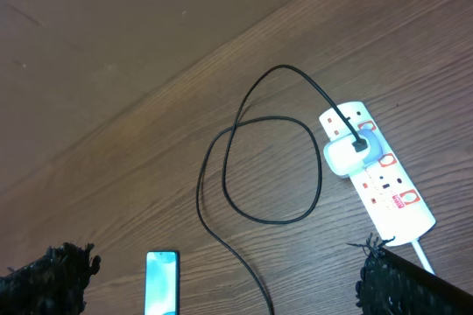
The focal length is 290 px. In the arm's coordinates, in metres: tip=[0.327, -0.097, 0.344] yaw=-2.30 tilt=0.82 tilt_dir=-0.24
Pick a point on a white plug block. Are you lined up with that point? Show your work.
White plug block: at (395, 206)
Going straight down, the gripper lands at: (343, 242)
Offset right in the image ≈ 0.071 m
Offset up in the image ≈ 0.046 m
Image right, in the arm's axes = (cos(yaw), sin(yaw)) = (cos(-2.30), sin(-2.30)) = (-0.666, -0.746)
Image up, in the arm's axes = (-sin(yaw), cos(yaw)) = (0.746, -0.666)
Move = offset right · image right + offset up · image up = 0.071 · (-0.666, -0.746) + 0.046 · (0.746, -0.666) = (-0.013, -0.084) m
Goal = tip + move = (0.327, -0.097) + (-0.013, -0.084) = (0.314, -0.181) m
Distance to move = √((-0.013)² + (-0.084)²) = 0.085 m
Lined up (within 0.02 m)? 0.085 ≥ 0.02, so no
